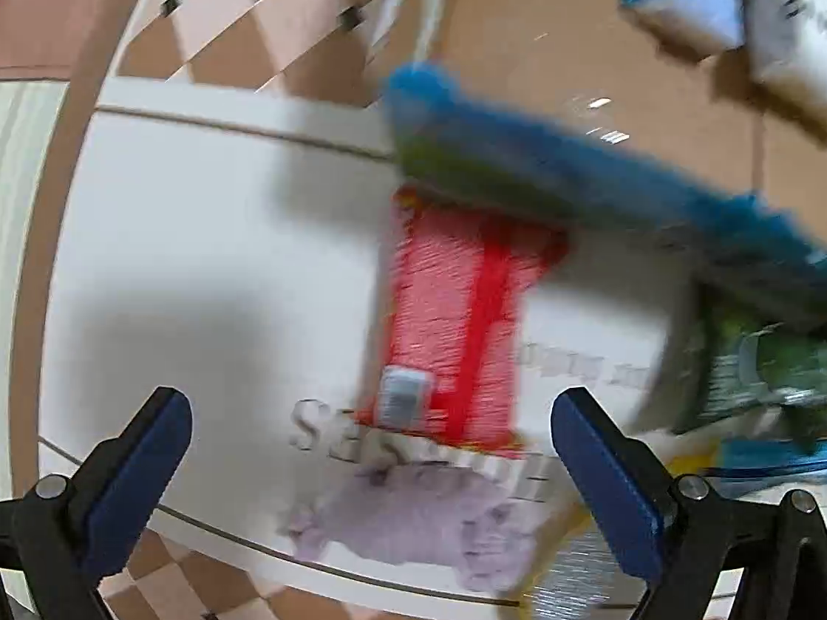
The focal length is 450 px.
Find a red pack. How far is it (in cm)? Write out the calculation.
Location: (462, 273)
Edge pixels: (431, 437), (483, 211)
Size in the image = √((483 - 431)² + (437 - 211)²) = 232 px
True size ≈ 9.9 cm
Depth = focal length × true size / size in the image = 450 × 9.9 / 232 = 19.2 cm
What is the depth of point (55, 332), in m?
0.198
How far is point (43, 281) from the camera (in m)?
0.201
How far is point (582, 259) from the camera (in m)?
0.182
